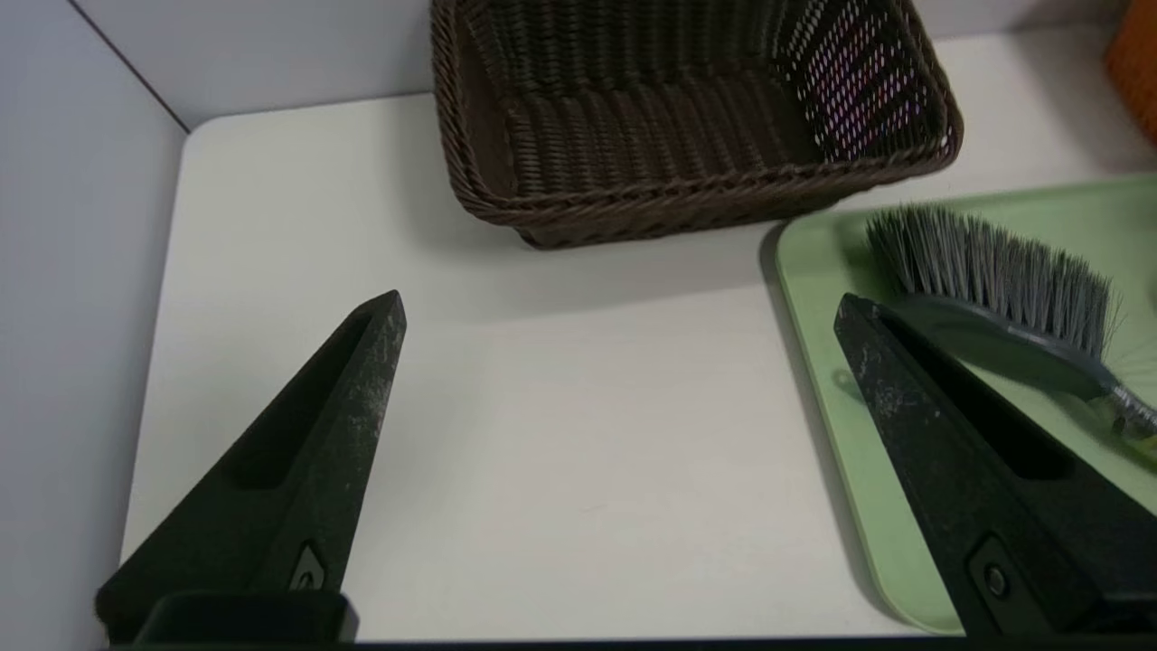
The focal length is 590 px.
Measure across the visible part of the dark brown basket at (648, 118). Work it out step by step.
Actual size ≈ 29.8 cm
Opposite edges: (440, 123), (962, 123)
Apparent size = 962 - 440 = 522 px
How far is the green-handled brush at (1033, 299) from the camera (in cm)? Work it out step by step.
Actual size ≈ 8.5 cm
Opposite edges: (996, 371), (1059, 250)
Apparent size = √((1059 - 996)² + (371 - 250)²) = 136 px
Distance = focal length × actual size / apparent size = 590 × 8.5 / 136 = 36.9 cm
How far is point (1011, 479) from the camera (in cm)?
7.6
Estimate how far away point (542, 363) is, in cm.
38.4
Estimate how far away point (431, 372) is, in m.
0.382
